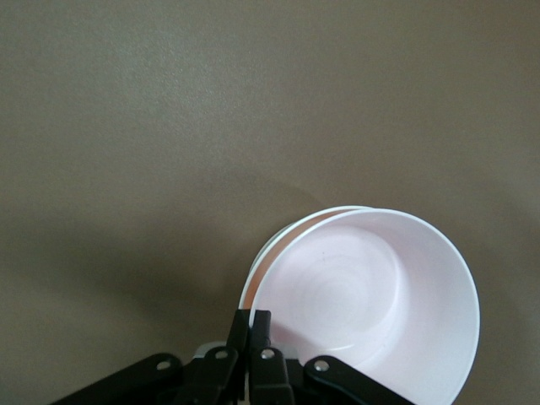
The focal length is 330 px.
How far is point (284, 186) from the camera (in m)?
0.205
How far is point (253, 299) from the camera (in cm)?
15.0
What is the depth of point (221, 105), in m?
0.192
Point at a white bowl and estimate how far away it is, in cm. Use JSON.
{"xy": [369, 288], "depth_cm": 18.5}
